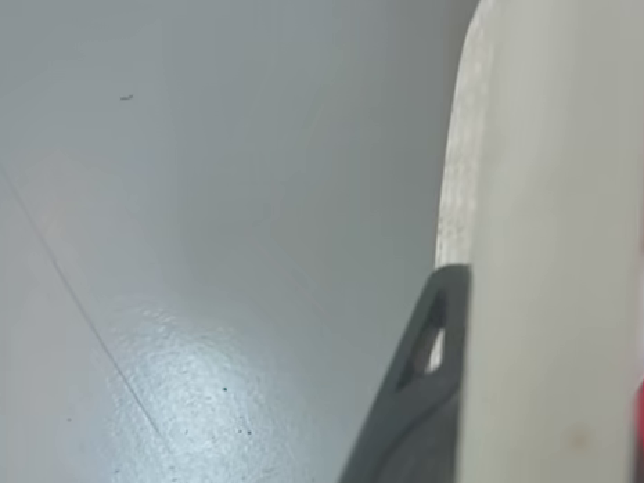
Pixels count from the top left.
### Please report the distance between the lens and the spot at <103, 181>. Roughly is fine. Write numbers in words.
Two hundred eleven millimetres

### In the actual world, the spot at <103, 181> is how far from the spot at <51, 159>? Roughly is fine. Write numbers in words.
Fourteen millimetres

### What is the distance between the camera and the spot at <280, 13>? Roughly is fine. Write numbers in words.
Two hundred six millimetres

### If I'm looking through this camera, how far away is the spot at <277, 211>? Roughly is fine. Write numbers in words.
Two hundred seven millimetres

